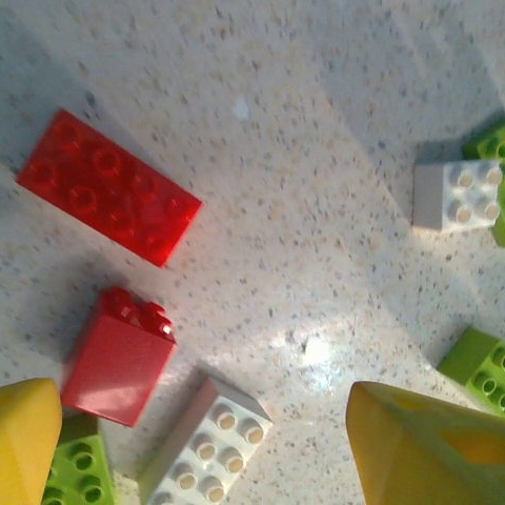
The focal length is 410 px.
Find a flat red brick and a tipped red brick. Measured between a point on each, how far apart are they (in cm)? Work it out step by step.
Flat red brick: at (109, 200), depth ≈ 15.1 cm
Tipped red brick: at (120, 356), depth ≈ 15.2 cm
Gap in the image plane ≈ 5.8 cm
Depth gap = 15.2 - 15.1 = 0.1 cm
Total distance = √(gap in the image plane² + depth gap²) = √(5.8² + 0.1²) = 5.8 cm
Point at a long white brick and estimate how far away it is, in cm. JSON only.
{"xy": [205, 444], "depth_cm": 17.6}
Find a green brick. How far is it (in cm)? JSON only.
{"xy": [81, 473], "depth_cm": 17.0}
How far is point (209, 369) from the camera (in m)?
0.196
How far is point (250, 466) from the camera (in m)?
0.211
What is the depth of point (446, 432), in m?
0.067
